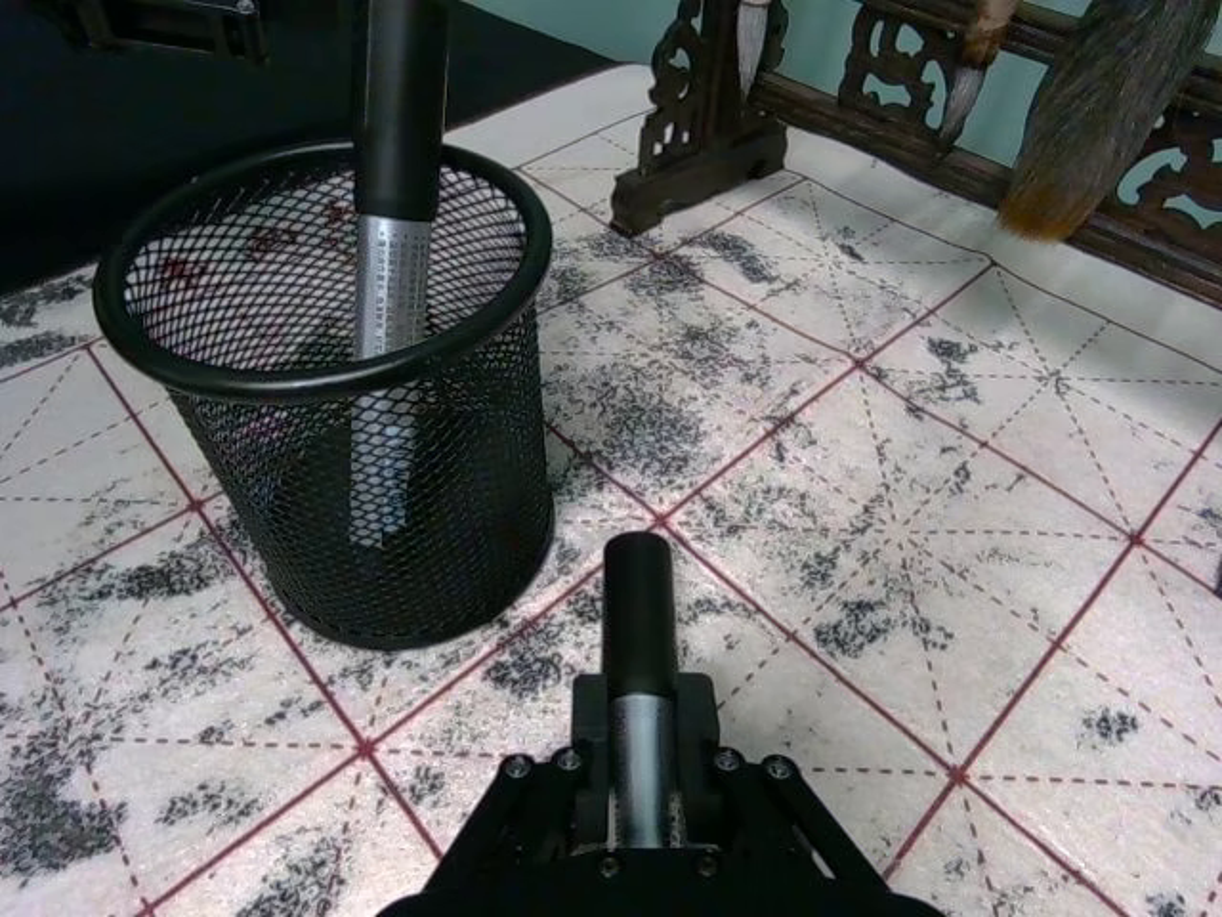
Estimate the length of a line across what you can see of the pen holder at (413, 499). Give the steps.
Actual size ≈ 12.2 cm
Opposite edges: (321, 146), (325, 635)
Size in pixels = sqrt((325 - 321)^2 + (635 - 146)^2) = 489 px
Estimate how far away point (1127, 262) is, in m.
0.227
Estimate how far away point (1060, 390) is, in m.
0.265
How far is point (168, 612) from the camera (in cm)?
20.3
